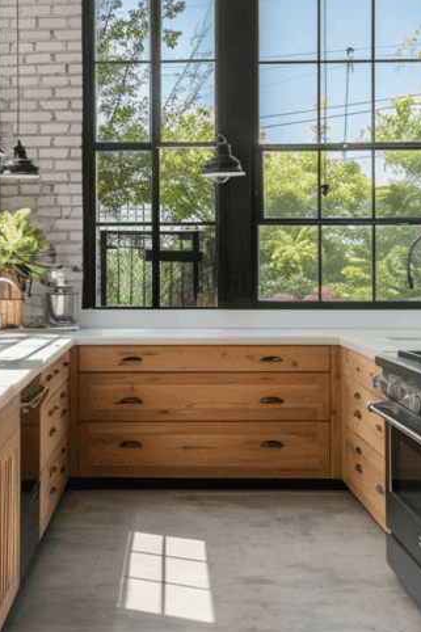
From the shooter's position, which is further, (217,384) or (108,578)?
(217,384)

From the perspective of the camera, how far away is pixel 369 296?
222 inches

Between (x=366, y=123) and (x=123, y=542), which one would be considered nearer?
(x=123, y=542)

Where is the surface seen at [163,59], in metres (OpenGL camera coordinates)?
(-0.30, 1.65, -5.56)

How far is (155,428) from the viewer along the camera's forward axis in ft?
16.2

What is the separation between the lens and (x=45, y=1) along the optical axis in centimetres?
552

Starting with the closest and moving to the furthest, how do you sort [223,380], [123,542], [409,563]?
[409,563] < [123,542] < [223,380]

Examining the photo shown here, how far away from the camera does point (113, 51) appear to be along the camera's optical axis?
5.56 meters

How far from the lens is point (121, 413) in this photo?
4938 mm

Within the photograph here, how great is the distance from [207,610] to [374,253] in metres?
2.97

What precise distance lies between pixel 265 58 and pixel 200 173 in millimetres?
837

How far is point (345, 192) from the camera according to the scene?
5601mm

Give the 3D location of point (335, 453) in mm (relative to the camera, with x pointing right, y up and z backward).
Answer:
(686, -756, -5034)

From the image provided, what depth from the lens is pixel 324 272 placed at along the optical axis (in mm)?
5630

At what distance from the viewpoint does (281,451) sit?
5010 millimetres

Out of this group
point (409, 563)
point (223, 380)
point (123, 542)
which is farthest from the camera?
point (223, 380)

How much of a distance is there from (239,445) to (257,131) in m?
1.98

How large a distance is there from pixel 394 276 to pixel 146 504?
2155mm

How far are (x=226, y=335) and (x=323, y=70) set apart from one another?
1.85 m

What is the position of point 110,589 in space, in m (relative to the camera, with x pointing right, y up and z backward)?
(-0.39, -1.05, -3.44)

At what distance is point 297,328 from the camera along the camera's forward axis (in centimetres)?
557

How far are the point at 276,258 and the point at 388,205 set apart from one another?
0.78 meters

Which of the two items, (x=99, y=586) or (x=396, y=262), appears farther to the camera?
(x=396, y=262)
